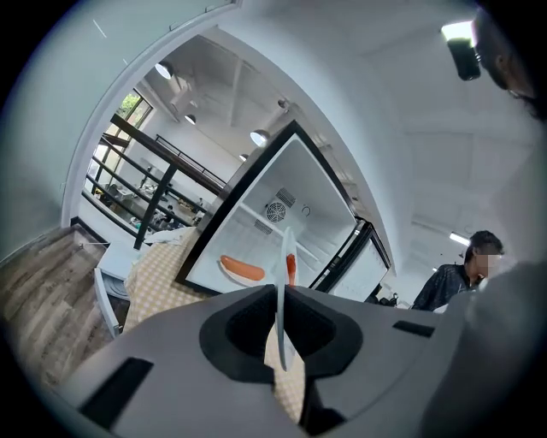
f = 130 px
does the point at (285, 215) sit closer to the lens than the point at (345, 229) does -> No
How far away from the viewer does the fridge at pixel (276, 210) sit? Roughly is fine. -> 507 millimeters
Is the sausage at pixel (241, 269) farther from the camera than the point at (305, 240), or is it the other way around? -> The point at (305, 240)
